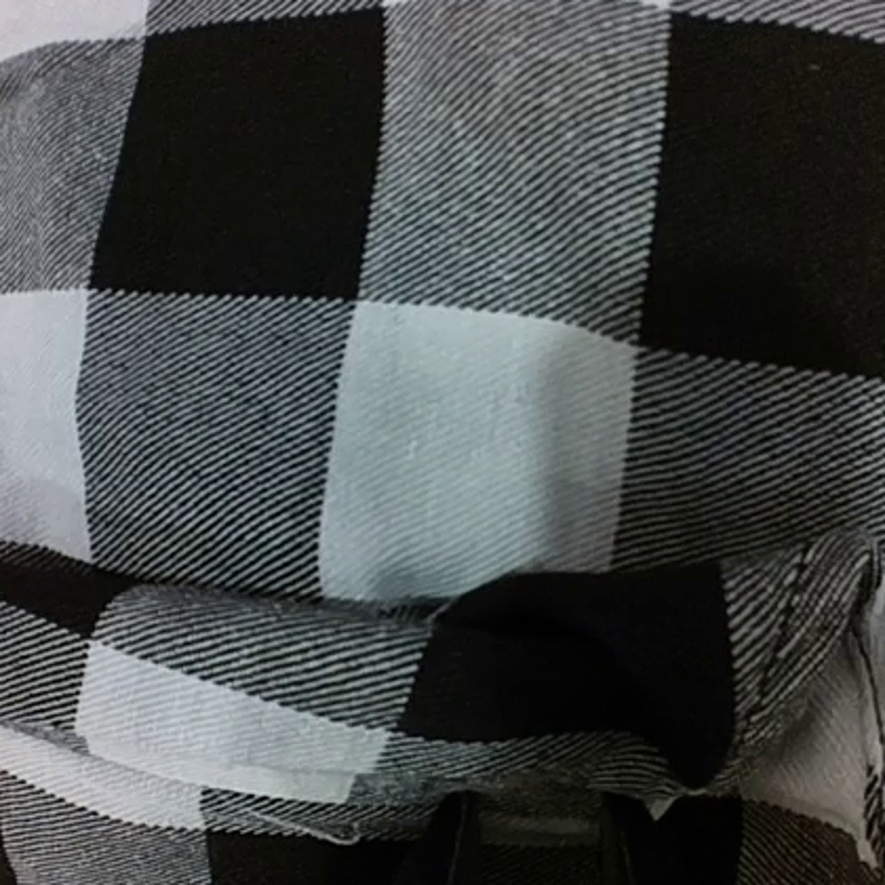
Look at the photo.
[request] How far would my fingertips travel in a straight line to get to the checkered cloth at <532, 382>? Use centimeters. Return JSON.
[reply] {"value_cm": 6}
